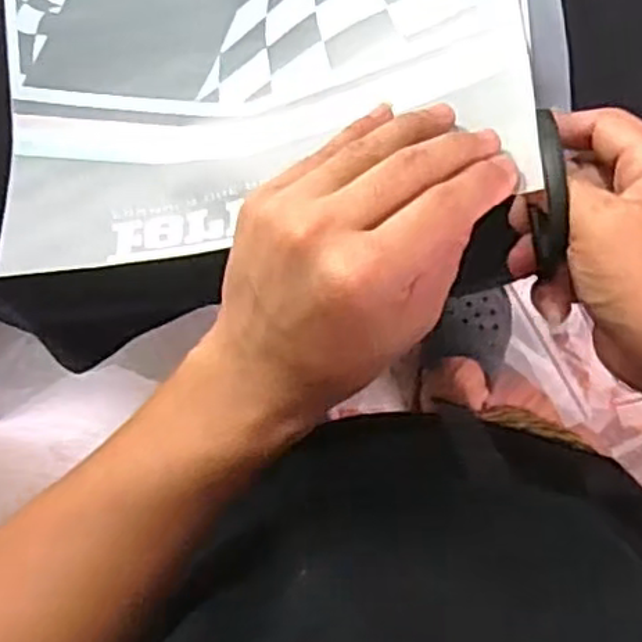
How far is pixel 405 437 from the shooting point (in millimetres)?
521

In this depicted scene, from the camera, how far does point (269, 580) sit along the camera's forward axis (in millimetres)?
354

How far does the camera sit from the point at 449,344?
1.22m

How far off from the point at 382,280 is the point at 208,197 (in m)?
0.12

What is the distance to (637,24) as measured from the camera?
400 millimetres

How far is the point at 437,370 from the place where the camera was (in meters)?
1.23

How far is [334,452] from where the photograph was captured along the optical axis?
497mm

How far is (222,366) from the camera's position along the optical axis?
1.086 ft

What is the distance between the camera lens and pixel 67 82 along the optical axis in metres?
0.41

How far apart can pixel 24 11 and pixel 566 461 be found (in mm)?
403

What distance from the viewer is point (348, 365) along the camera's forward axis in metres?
0.31

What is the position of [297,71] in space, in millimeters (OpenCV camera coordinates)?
(-12, -126, 398)

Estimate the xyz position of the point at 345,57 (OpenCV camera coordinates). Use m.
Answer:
(0.012, -0.131, 0.396)

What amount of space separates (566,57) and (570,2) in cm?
2.7

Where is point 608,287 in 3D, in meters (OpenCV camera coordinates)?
(0.105, -0.014, 0.320)
